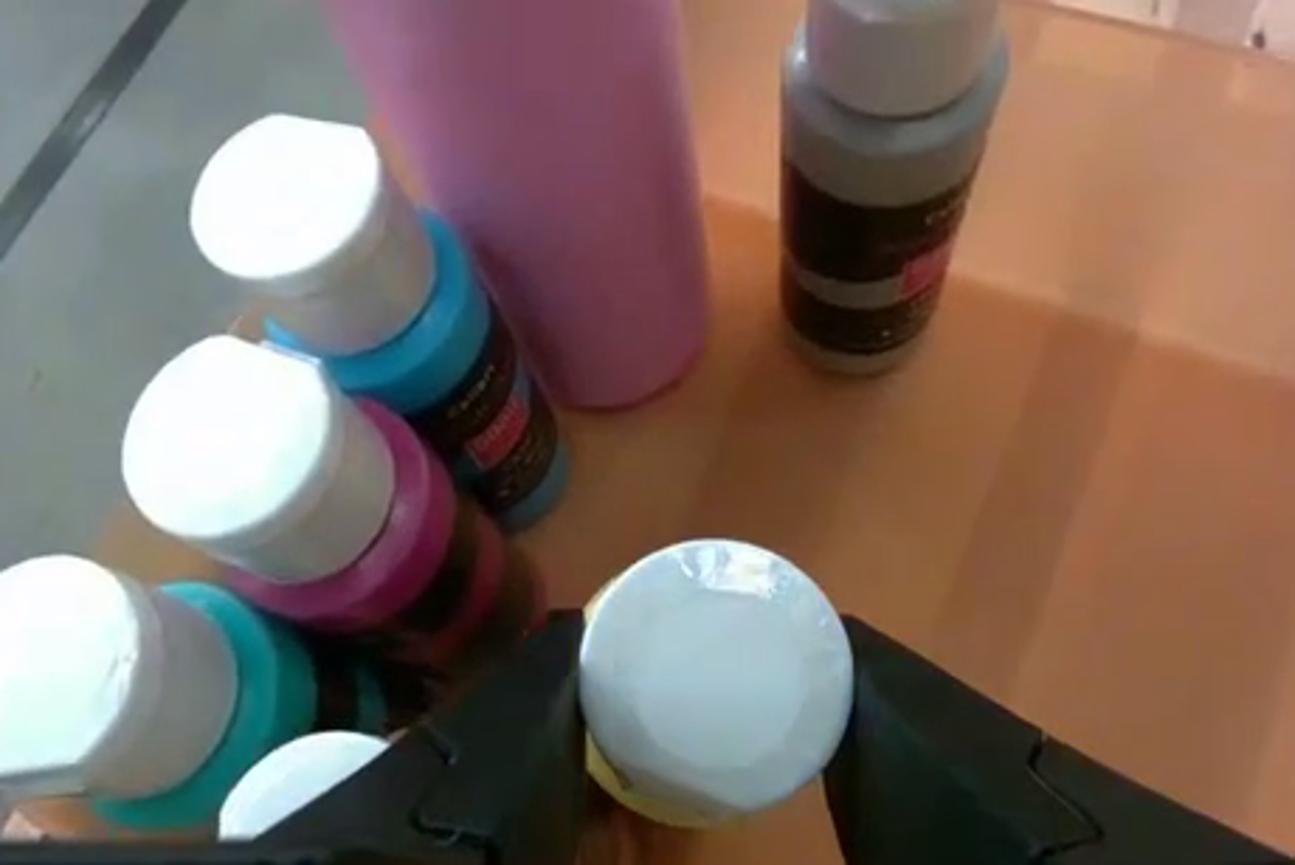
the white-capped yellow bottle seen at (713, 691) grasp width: 1.1 inches
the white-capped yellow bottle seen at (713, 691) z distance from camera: 3.5 inches
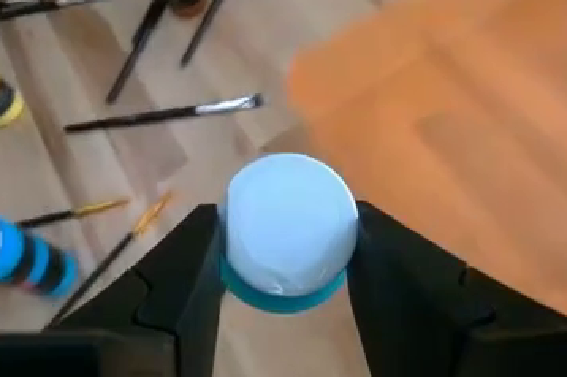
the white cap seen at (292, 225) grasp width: 0.9 inches
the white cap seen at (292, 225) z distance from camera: 3.7 inches
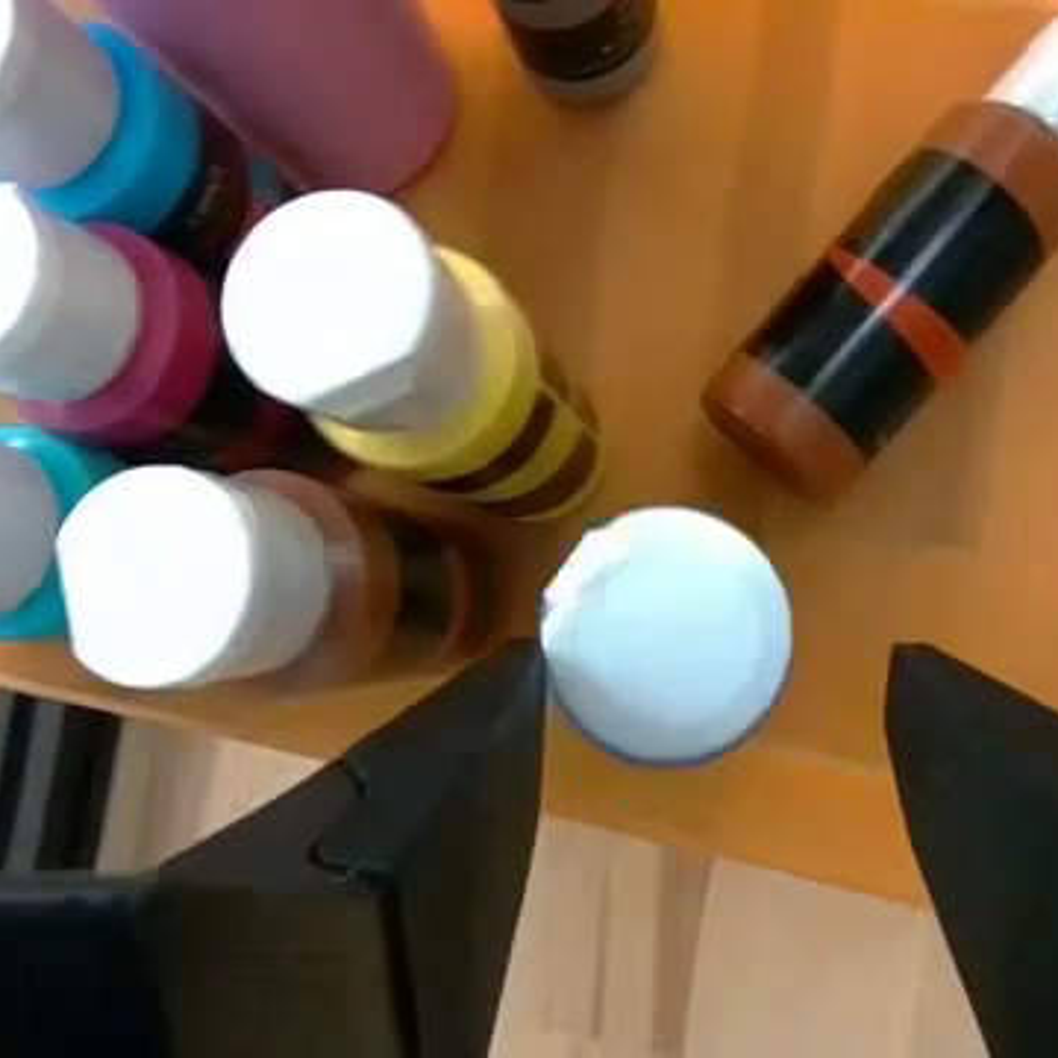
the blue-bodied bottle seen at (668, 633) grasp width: 1.1 inches
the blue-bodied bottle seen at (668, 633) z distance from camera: 3.9 inches
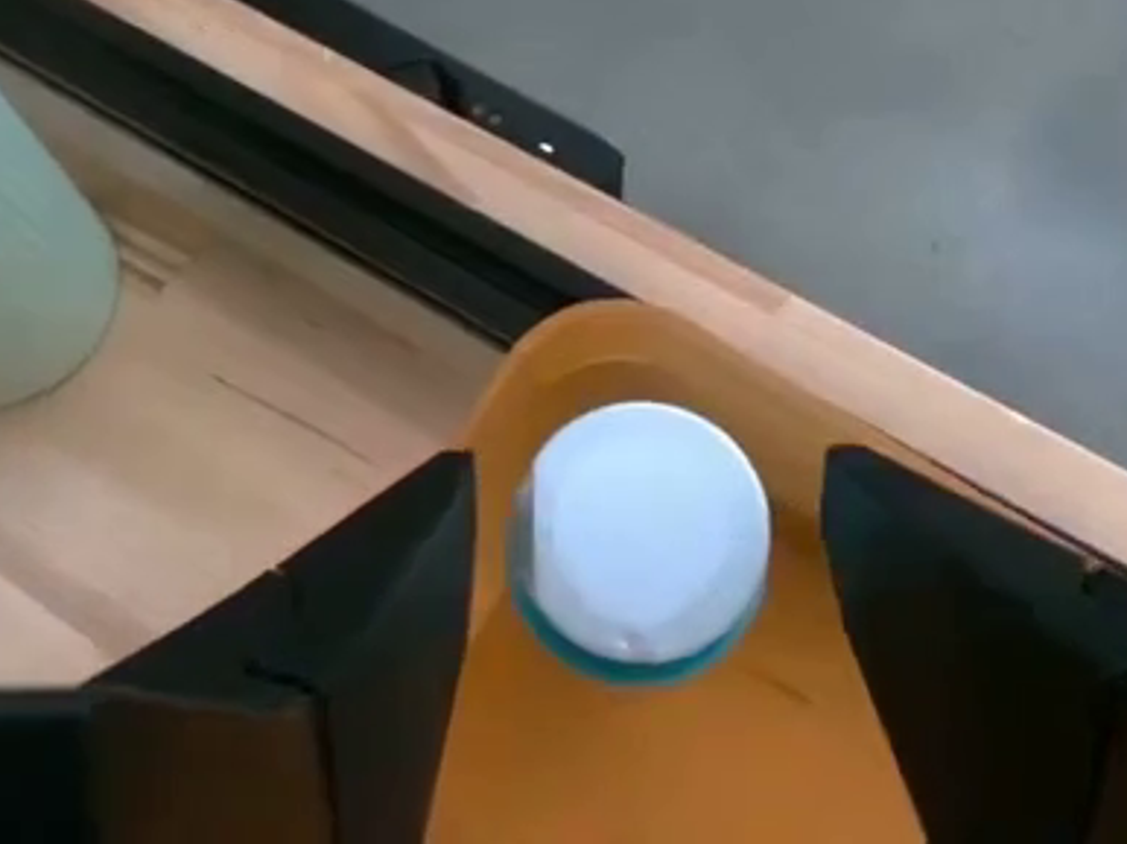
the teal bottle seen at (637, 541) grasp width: 1.0 inches
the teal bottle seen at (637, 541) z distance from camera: 3.8 inches
